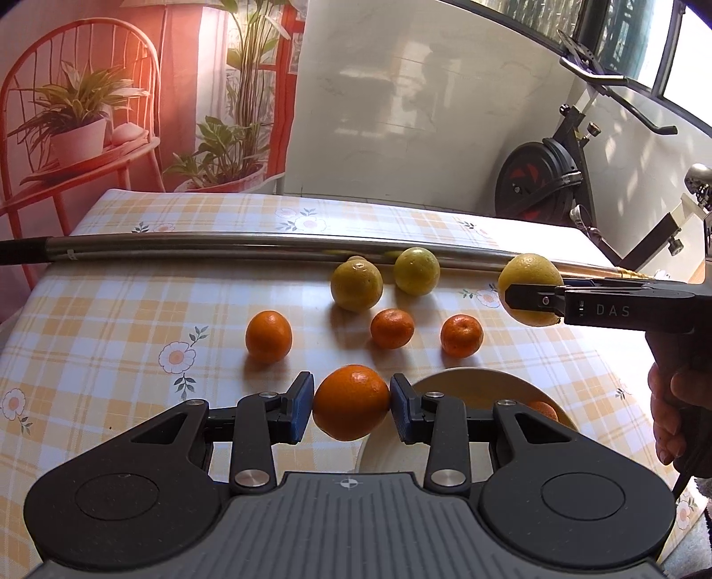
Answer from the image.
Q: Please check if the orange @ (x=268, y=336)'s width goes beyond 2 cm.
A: yes
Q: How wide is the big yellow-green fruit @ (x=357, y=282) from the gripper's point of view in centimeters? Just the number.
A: 4.5
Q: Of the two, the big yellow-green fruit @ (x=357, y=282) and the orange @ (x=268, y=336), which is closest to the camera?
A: orange
